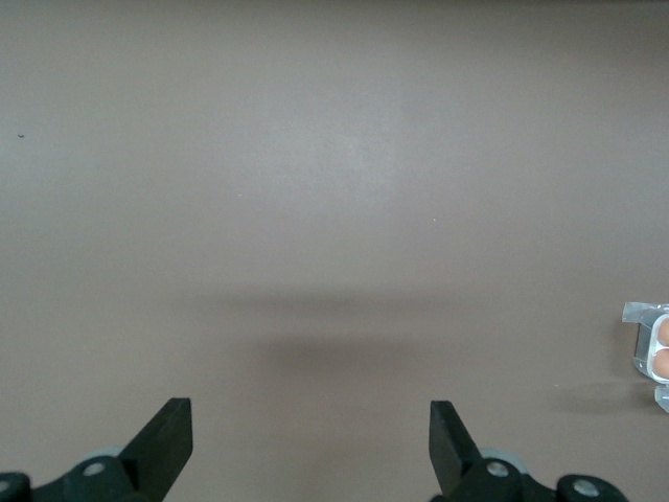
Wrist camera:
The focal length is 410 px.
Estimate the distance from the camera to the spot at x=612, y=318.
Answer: about 587 millimeters
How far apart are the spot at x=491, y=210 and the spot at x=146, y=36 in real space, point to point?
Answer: about 529 millimeters
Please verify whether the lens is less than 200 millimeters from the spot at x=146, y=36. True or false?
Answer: false
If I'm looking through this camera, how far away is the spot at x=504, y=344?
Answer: about 590 millimeters
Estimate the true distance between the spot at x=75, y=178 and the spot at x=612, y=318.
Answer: about 793 millimeters
